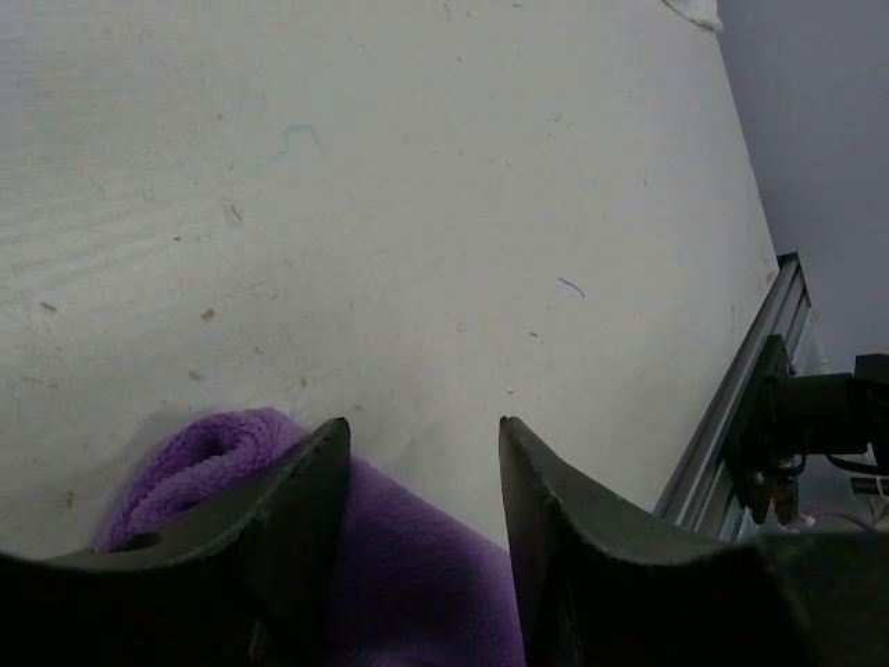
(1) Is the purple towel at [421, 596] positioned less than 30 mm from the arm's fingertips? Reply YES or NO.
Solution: NO
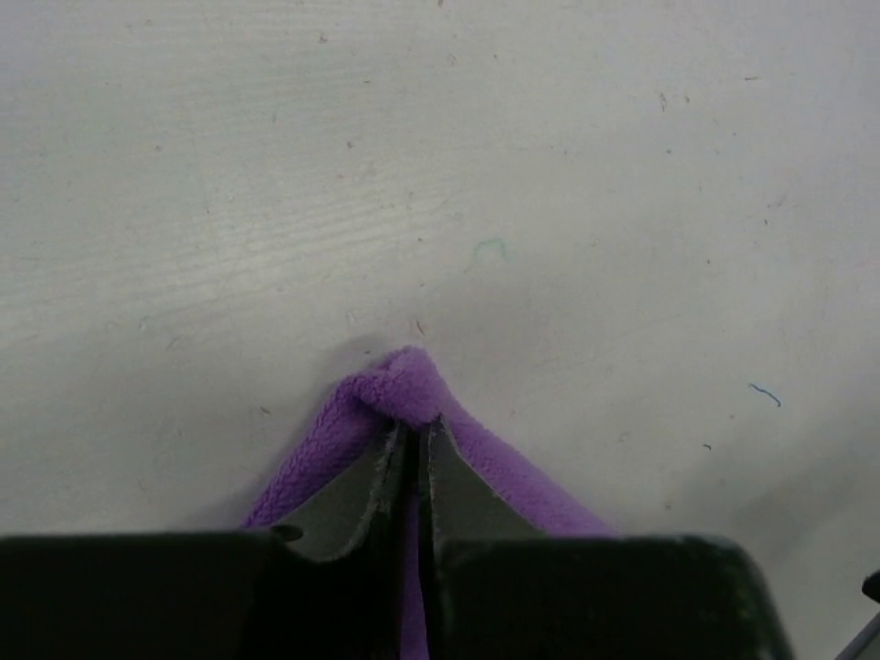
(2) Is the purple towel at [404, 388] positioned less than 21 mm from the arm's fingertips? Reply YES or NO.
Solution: YES
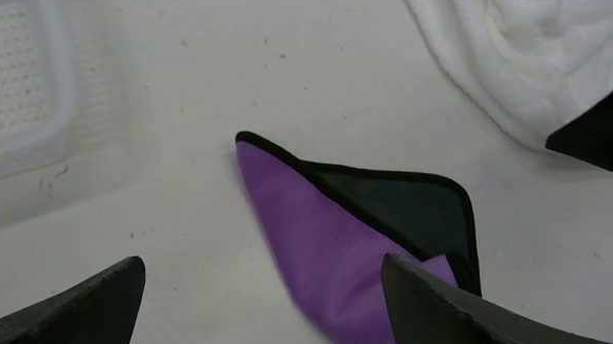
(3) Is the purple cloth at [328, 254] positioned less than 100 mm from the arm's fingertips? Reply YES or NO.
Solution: NO
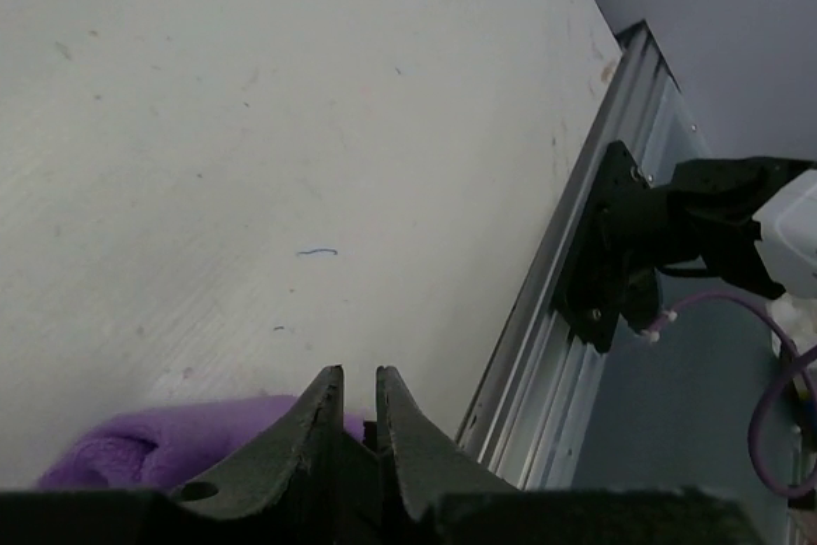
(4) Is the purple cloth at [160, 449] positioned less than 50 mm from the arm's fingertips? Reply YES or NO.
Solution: NO
